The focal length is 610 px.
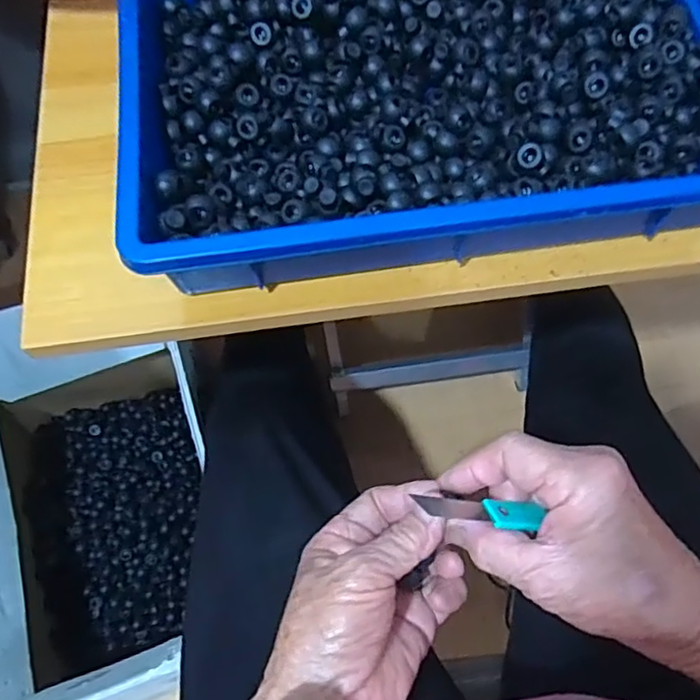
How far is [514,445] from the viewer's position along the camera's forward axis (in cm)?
28.4

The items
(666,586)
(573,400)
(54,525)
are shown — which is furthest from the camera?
(54,525)

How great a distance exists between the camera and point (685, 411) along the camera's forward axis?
875 millimetres

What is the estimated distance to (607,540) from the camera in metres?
0.254

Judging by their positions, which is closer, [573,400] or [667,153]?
[667,153]

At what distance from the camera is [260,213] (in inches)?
14.47

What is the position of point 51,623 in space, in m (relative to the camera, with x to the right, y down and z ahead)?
(-0.352, 0.328, 0.748)

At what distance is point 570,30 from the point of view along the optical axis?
400mm

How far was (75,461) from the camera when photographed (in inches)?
33.06

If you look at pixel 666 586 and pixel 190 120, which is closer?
pixel 666 586

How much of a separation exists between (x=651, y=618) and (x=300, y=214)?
0.901ft

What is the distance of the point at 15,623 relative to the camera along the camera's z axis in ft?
2.084

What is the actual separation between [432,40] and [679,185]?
19.0 centimetres

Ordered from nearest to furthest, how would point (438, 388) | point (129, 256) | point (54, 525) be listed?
point (129, 256) < point (54, 525) < point (438, 388)

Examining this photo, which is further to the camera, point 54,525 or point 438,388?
point 438,388

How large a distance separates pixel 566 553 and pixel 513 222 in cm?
18.6

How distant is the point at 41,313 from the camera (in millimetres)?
392

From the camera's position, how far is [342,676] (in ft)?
0.876

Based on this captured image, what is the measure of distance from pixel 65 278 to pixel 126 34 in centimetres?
15.4

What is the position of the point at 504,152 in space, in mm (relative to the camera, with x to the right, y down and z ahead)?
(94, -117, 367)

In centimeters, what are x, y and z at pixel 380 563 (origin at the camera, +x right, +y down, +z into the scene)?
(1.5, 10.2, 28.6)

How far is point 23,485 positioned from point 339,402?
0.423 m

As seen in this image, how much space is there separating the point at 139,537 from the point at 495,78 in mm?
650
